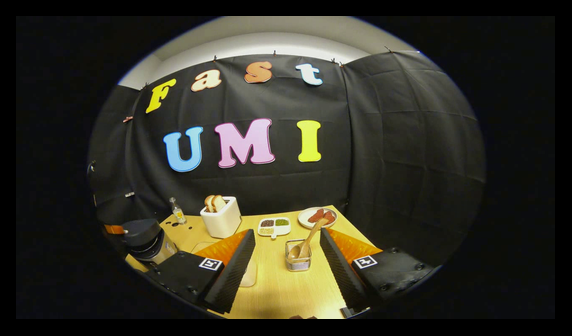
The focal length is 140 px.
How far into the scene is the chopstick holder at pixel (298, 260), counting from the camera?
312 mm
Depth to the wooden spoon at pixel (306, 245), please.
356 mm
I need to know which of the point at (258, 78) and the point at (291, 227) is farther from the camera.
the point at (258, 78)
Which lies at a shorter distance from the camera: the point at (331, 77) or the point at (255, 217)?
the point at (255, 217)
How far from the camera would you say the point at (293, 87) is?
816 mm
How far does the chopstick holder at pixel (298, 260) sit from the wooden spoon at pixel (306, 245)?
63 mm
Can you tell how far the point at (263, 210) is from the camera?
885 mm
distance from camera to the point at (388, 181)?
716 mm
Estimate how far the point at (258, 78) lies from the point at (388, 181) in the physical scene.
1229 mm
